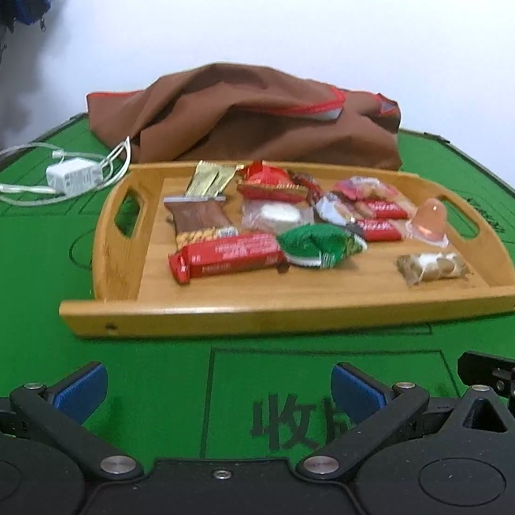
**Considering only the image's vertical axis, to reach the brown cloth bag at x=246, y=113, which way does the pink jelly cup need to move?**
up

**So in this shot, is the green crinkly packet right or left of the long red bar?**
right

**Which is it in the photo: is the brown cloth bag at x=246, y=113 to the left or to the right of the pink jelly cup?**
left

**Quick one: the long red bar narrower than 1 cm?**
no

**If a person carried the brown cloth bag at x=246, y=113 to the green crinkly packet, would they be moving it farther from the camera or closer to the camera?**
closer

